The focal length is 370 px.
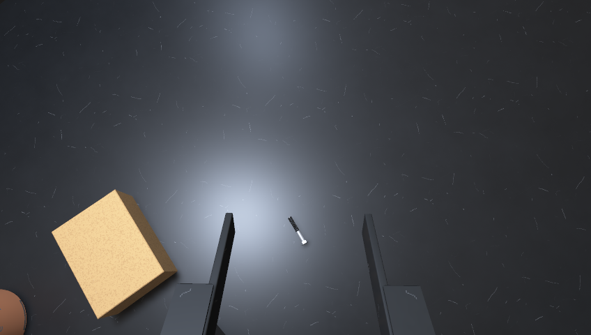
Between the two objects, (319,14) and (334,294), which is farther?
(319,14)

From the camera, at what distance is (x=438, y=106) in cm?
45.0

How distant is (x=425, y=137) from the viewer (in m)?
0.441

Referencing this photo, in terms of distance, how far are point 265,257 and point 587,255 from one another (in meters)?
0.351

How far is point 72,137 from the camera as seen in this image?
1.499 ft

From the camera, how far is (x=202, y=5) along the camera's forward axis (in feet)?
1.639

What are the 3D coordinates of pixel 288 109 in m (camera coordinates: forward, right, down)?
(0.456, -0.008, -0.071)

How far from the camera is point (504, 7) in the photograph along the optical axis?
482 mm

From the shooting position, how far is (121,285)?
369 millimetres

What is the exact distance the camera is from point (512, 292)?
39.4 centimetres

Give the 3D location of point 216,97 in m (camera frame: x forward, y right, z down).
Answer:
(0.464, -0.100, -0.088)

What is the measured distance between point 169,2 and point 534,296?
0.570 meters

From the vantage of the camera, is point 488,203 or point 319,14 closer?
point 488,203

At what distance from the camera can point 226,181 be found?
1.430ft

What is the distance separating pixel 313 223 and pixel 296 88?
16.9 centimetres

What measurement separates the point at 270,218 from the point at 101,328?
217mm

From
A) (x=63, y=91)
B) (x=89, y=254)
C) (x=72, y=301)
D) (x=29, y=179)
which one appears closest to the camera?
(x=89, y=254)

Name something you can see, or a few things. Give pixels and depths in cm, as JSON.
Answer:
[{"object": "box", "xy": [113, 253], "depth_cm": 37.8}, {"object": "bolt", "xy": [297, 232], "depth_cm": 41.1}]
